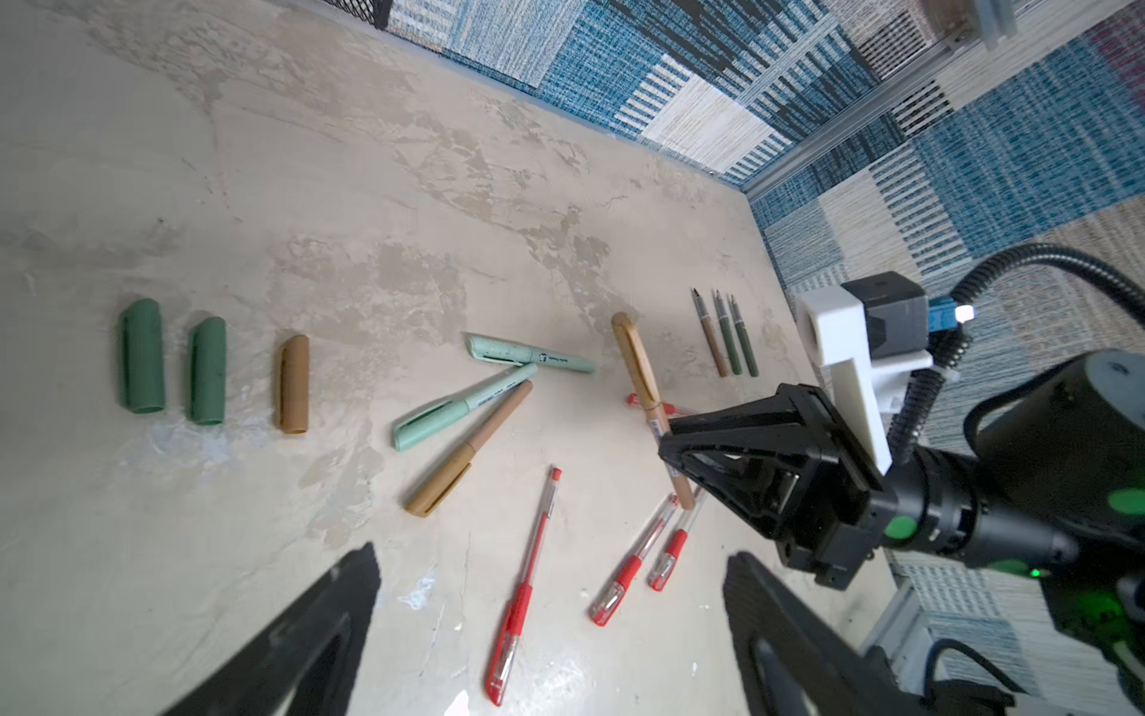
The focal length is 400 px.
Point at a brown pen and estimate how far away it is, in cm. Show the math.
Pixel: (447, 475)
Opposite edges: (412, 513), (532, 384)
Span in pixels = √((532 − 412)² + (513 − 384)²) = 176 px
Physical span ≈ 13.4 cm
Depth = focal length × physical span ÷ span in pixels = 400 × 13.4 ÷ 176 = 30.5 cm
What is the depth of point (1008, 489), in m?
0.200
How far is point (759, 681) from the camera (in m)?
0.080
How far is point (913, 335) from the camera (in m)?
0.187
